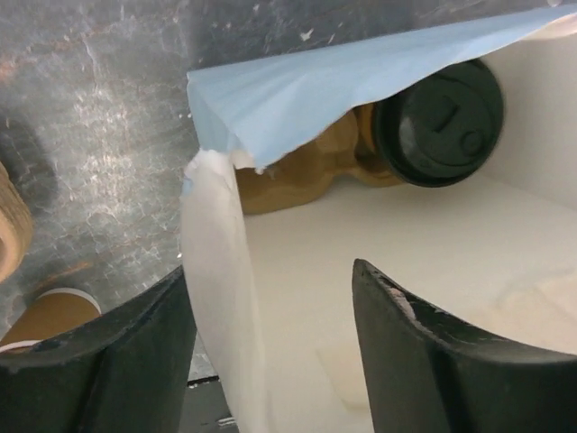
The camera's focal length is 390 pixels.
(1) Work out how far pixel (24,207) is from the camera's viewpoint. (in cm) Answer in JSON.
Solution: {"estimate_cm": 27.5}
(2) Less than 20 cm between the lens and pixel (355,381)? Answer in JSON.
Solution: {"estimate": true}
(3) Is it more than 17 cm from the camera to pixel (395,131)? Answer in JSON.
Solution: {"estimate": true}
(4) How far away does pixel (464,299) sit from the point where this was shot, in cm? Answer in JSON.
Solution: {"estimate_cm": 19.5}
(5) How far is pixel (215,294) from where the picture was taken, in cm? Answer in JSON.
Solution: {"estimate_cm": 10.1}
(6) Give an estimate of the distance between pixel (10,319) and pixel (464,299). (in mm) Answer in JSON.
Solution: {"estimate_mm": 383}
